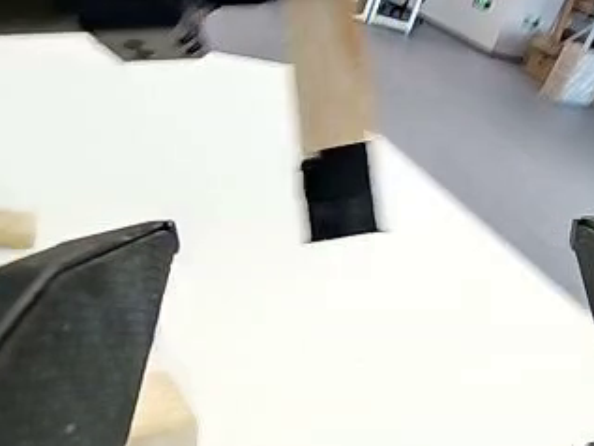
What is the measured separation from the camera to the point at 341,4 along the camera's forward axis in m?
0.195

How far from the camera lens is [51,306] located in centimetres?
7.0

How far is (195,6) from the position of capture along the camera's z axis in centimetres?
19.4

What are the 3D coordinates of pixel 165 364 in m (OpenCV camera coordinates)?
(-0.066, 0.072, 0.303)

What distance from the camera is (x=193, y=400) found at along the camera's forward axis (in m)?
0.286

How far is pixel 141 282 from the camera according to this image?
0.092 metres

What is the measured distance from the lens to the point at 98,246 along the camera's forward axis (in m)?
0.082

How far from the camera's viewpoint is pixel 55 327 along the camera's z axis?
0.071 meters

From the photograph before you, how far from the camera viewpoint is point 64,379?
2.89 inches

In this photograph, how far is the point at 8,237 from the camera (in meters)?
0.351
